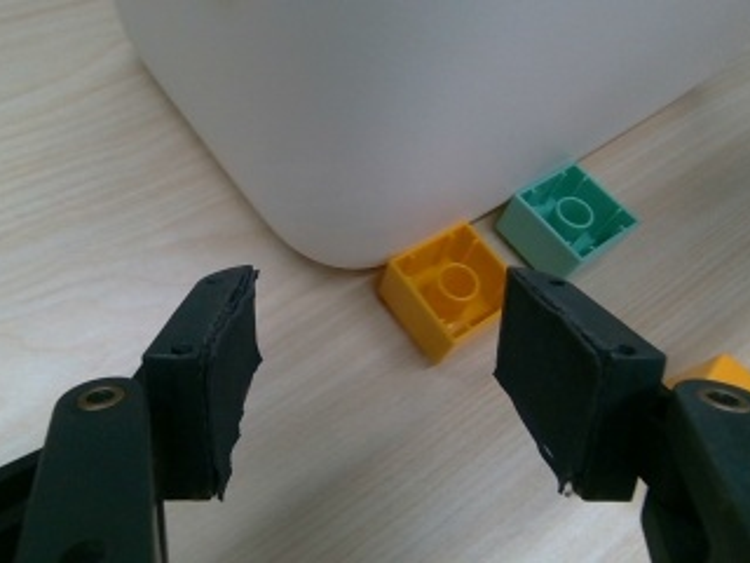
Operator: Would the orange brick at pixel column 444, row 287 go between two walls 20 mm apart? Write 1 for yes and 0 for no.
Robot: 0
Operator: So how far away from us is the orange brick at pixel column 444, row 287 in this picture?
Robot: 159 mm
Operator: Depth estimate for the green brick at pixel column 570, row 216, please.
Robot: 179 mm
